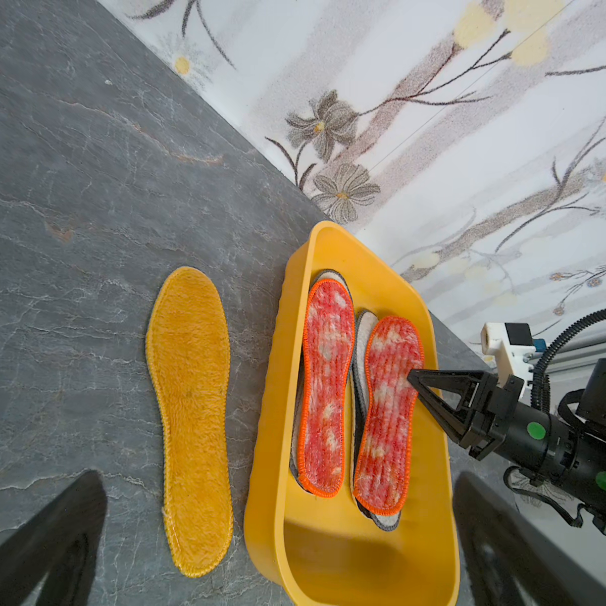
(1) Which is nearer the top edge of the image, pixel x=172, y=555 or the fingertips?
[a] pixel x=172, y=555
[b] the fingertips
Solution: b
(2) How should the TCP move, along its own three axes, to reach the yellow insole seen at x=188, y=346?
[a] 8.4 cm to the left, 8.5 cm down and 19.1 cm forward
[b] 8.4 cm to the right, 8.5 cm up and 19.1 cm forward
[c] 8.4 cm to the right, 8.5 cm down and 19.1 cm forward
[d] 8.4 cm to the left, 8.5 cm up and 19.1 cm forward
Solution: a
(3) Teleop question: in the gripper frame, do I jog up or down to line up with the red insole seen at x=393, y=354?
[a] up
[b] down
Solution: b
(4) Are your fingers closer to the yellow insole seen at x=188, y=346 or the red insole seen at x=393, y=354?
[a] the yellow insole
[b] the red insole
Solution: a
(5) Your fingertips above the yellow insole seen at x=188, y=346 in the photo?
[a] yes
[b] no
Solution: b
